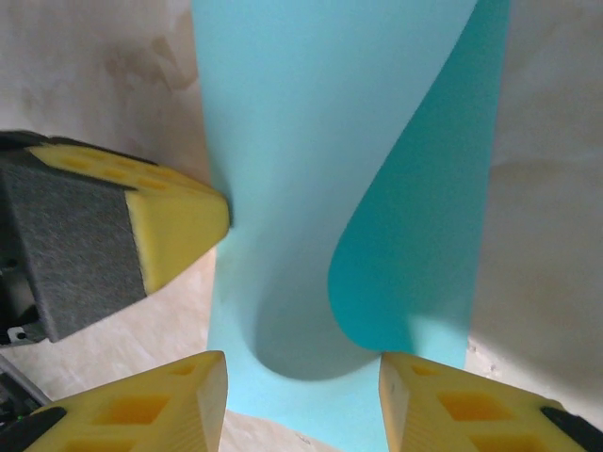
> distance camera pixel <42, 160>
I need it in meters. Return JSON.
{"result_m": 0.11}
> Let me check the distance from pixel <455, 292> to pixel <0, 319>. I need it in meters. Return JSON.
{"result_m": 0.14}
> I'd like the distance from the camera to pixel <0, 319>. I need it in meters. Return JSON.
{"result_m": 0.12}
